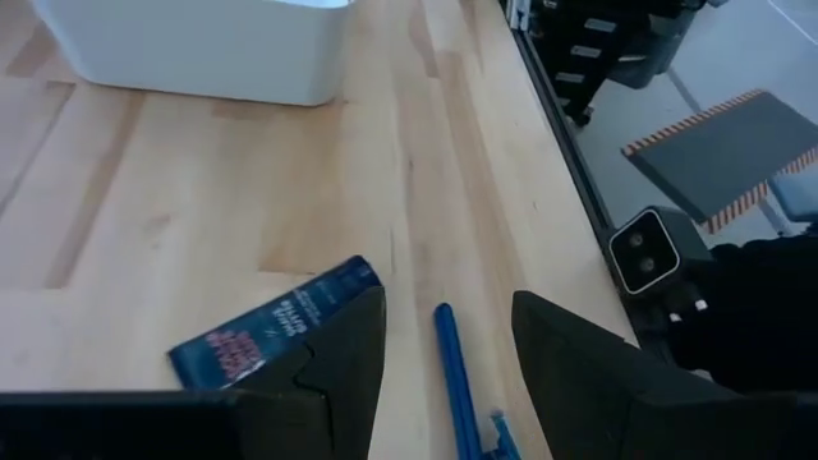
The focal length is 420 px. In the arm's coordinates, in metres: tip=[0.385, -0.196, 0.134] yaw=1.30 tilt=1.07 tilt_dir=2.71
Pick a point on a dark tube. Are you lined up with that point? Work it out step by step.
Dark tube: at (274, 323)
Spot straight below the gripper: (367, 427)
Gap right in the picture ≈ -0.051 m
Gap up in the picture ≈ 0.039 m
Picture right, in the arm's axes = (cos(yaw), sin(yaw)) = (cos(1.30), sin(1.30)) = (0.267, 0.964)
Picture up, in the arm's axes = (-sin(yaw), cos(yaw)) = (-0.964, 0.267)
Move = gap right × picture right + gap up × picture up = -0.051 × (0.267, 0.964) + 0.039 × (-0.964, 0.267) = (-0.051, -0.039) m
New position = tip + move = (0.385, -0.196) + (-0.051, -0.039) = (0.334, -0.235) m
Length of the move = √((-0.051)² + (-0.039)²) = 0.064 m
Lined up (within 0.02 m)? 0.064 ≥ 0.02, so no
